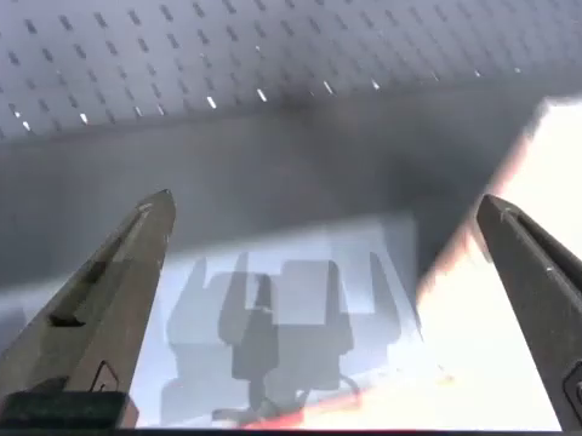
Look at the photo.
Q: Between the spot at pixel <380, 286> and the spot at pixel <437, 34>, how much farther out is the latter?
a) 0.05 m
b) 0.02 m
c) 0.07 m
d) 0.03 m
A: c)
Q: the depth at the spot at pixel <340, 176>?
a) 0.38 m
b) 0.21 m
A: a)
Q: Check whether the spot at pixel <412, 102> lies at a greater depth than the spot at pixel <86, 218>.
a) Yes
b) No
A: a)
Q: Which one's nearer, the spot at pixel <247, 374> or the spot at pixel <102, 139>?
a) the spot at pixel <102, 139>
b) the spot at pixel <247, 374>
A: b)
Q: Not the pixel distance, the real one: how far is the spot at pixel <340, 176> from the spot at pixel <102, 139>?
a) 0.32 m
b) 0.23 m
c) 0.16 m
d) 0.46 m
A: b)
